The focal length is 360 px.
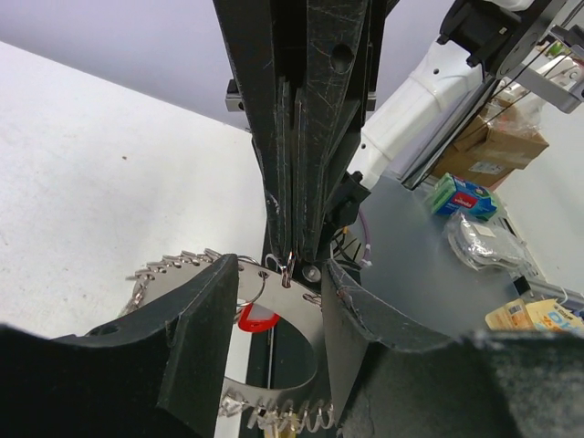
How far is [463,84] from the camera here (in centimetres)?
42.3

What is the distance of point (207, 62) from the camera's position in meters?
0.682

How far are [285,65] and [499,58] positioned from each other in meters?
0.370

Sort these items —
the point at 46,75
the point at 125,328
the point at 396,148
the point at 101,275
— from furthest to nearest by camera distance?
the point at 46,75
the point at 396,148
the point at 101,275
the point at 125,328

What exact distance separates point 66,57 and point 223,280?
2.526 feet

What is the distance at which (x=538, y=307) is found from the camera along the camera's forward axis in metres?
0.590

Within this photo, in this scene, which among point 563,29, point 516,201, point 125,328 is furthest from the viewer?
point 516,201

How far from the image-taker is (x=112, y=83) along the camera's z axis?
662mm

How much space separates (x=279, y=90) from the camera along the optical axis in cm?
14.0

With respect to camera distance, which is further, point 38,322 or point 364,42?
point 38,322

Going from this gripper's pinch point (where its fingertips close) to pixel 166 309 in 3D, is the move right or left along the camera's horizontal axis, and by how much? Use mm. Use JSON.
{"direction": "left", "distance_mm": 26}

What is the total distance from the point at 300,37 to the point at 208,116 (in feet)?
2.182

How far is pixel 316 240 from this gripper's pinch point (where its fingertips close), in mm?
20

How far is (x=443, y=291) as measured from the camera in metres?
0.627

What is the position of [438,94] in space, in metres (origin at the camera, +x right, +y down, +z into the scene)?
(0.179, -0.155, 0.430)

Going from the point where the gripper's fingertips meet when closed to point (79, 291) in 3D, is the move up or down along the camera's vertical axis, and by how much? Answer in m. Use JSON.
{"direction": "down", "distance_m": 0.058}

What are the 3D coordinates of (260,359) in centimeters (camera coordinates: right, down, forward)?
(-3.5, 16.0, 41.9)

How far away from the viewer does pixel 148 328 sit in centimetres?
7.6

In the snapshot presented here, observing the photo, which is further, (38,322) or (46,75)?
(46,75)

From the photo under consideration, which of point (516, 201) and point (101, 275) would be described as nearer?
point (101, 275)

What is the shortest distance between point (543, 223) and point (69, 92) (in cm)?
276.6

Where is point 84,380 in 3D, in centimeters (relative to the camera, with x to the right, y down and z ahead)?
(-2.7, 2.1, 4.7)

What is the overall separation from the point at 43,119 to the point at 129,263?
28.9 centimetres

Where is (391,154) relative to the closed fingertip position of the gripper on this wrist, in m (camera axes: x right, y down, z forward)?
(0.136, -0.106, 0.318)

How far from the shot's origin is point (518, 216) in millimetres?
2625

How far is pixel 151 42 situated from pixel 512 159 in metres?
0.914

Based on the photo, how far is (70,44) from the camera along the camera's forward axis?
0.664 metres
